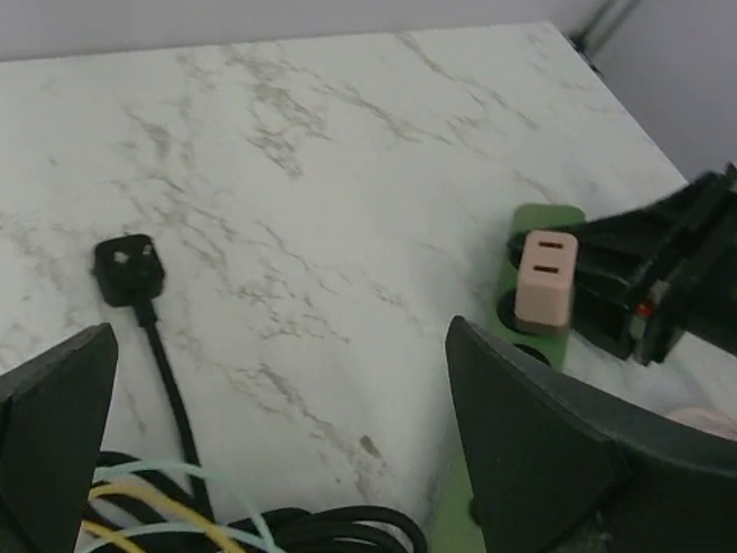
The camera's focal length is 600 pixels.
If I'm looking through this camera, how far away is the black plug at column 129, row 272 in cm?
Approximately 32.3 centimetres.
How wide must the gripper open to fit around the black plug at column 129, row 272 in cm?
Approximately 3.5 centimetres.
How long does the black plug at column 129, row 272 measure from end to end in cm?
Approximately 5.1 centimetres.
